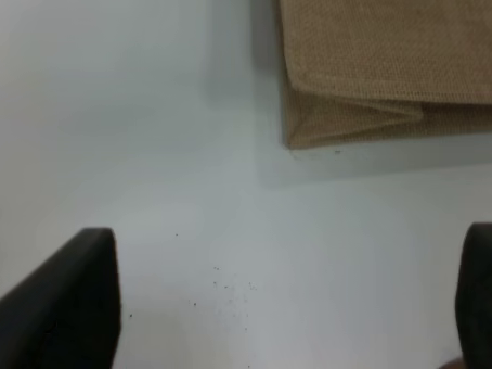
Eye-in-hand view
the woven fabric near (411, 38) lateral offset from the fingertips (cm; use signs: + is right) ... 7.7
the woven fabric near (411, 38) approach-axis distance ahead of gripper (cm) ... 25.7
